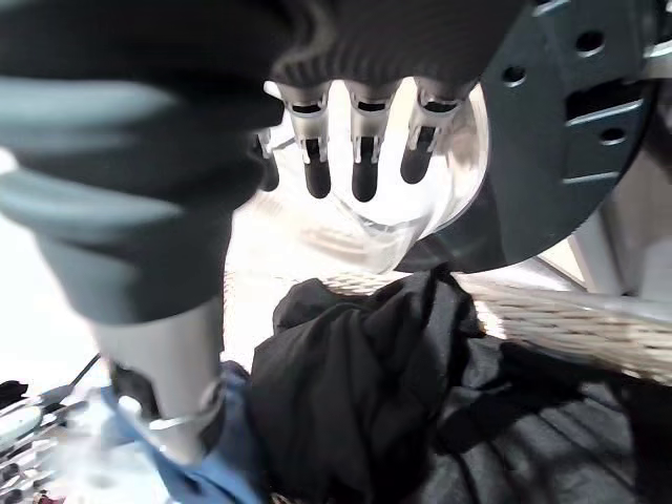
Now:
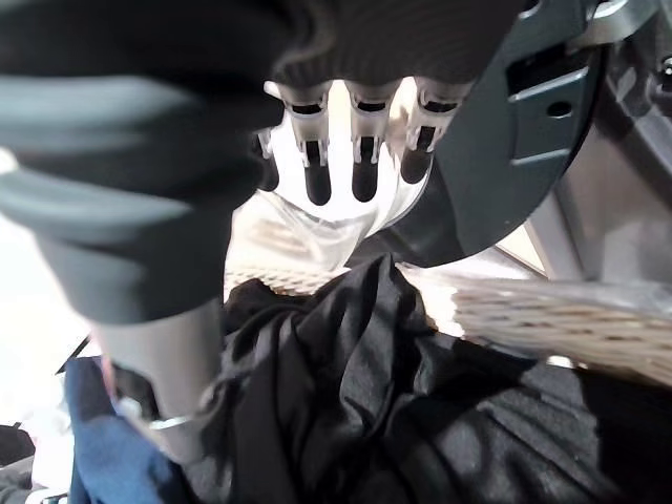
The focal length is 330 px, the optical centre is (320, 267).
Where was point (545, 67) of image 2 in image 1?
[602, 98]
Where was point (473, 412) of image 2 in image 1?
[522, 408]
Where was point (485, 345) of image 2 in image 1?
[530, 348]
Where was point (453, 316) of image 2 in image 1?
[502, 321]
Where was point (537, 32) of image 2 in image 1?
[597, 68]
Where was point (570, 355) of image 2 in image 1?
[611, 360]
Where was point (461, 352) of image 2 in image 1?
[508, 353]
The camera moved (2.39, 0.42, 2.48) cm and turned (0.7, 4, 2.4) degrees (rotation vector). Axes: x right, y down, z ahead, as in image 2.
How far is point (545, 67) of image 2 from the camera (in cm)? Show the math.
In image 1: (602, 98)
Lens distortion: small
Without the rotation = (602, 98) rotated by (-0.7, -4, -2.4) degrees = (556, 101)
Disparity in y = 101 - 67 = 34 px
Pixels from centre = 101 - 267 = -166 px
Depth = (focal length · move down - pixels from centre · move ahead) / disparity = (330 · 0.42 - (-166) · 2.48) / 34 = (138.6 - (-411.68)) / 34 = 550.28 / 34 = 16.2 cm
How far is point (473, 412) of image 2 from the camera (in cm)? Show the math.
In image 1: (522, 408)
Lens distortion: small
Without the rotation = (522, 408) rotated by (-0.7, -4, -2.4) degrees = (498, 399)
Disparity in x = 498 - 473 = 25 px
Pixels from centre = 498 - 320 = 178 px
Depth = (focal length · move right - pixels from centre · move ahead) / disparity = (330 · 2.39 - 178 · 2.48) / 25 = (788.7 - 441.44) / 25 = 347.26 / 25 = 13.9 cm
